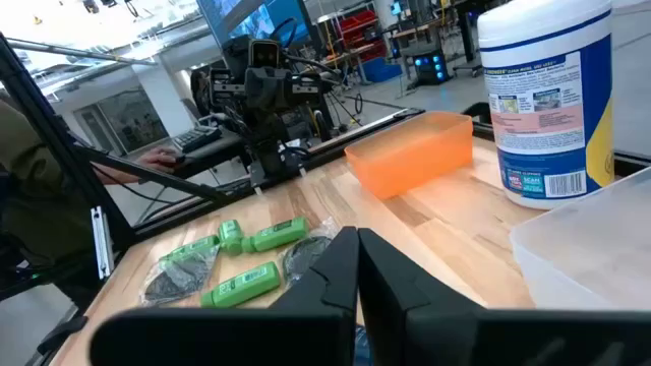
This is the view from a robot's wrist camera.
[request] Gripper-to-green bottle located at 258,280 alignment offset, please. Answer in cm. Round it. Say it as you would aloud.
[reply] nine centimetres left / nineteen centimetres down
[request] Compute the lateral displacement of the orange bin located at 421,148 from the center of the fingertips. Answer in cm. Round it. Say it as you would aloud.
[reply] thirteen centimetres right
[request] Approach-axis distance from fingertips to the orange bin, please. Answer in cm. Round it. Say it as you would aloud.
[reply] thirty-six centimetres
